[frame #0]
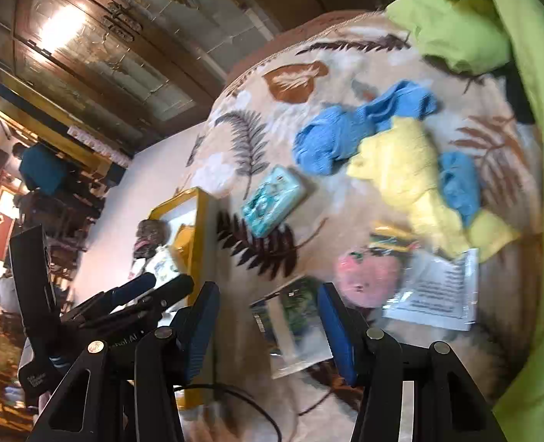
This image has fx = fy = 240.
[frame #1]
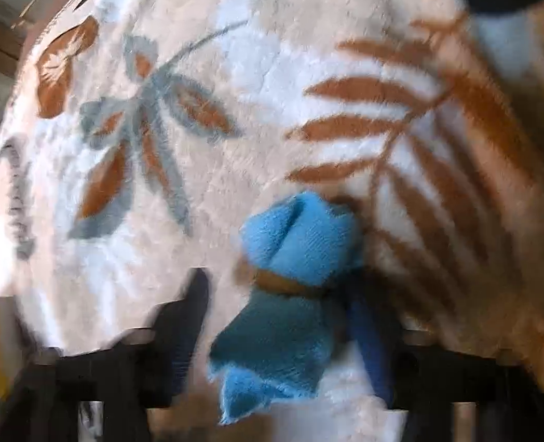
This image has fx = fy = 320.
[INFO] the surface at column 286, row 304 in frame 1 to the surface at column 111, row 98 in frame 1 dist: 19.1 centimeters
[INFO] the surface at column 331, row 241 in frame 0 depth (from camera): 23.3 centimeters
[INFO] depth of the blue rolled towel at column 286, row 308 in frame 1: 9.9 centimeters
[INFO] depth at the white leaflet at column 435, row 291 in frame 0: 15.4 centimeters
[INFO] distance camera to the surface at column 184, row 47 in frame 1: 17.2 centimeters
